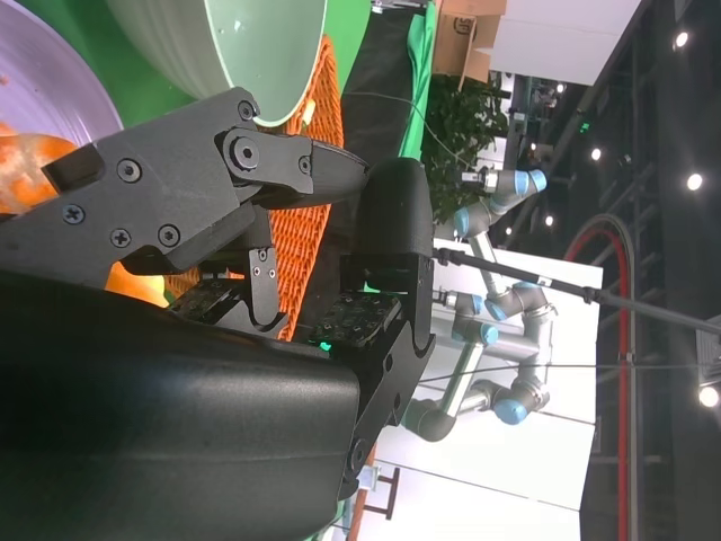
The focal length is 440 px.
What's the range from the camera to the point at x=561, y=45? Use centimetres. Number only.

253.3

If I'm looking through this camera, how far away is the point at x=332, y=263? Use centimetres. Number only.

106.3

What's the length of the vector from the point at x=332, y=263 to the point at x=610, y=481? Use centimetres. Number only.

411.3

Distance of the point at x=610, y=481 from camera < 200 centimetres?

no

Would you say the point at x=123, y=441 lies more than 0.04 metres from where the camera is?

yes

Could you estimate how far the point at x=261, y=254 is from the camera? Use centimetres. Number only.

16.6

